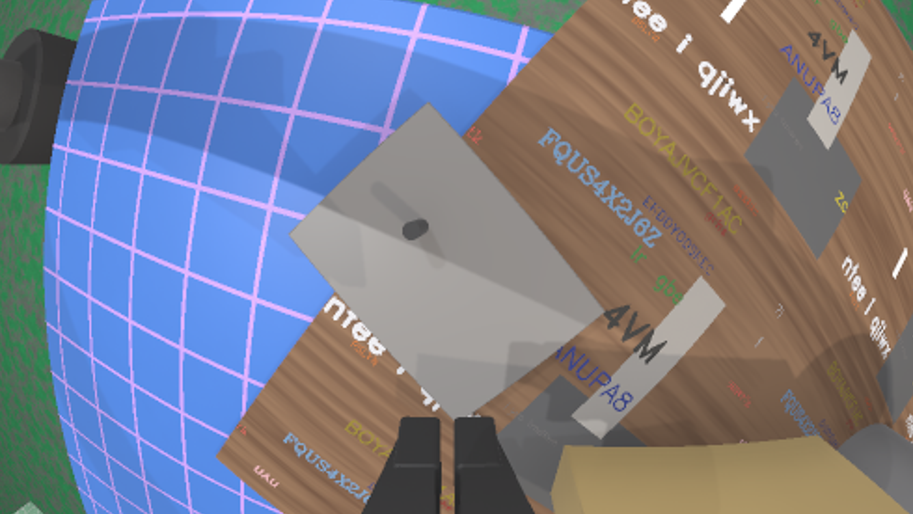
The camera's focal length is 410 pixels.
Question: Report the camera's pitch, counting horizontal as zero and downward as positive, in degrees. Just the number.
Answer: 81

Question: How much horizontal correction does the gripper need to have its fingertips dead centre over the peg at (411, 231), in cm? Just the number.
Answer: 4.8

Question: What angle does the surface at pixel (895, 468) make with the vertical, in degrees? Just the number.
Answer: 0

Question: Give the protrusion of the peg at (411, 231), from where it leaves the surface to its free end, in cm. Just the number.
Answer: 1.8

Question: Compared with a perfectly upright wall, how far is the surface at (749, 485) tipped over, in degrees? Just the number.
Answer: 0

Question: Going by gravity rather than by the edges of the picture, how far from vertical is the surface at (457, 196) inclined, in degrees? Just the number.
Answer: 90

